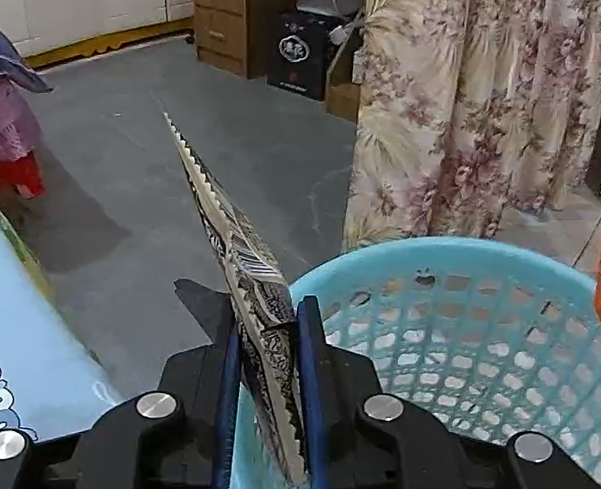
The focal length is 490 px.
Q1. Could you figure out which of point (104, 123) and point (157, 437) is farther away?
A1. Point (104, 123) is further away.

Q2. Which object, point (164, 329) or point (229, 63), has more distance to the camera?
A2. Point (229, 63), I'd say.

Q3. Can you tell me which is farther away, point (4, 380) or point (492, 127)?
A3. Farther: point (492, 127)

Q4. At what distance from the camera does point (457, 460) appear in inches?
A4. Around 2.6 inches.

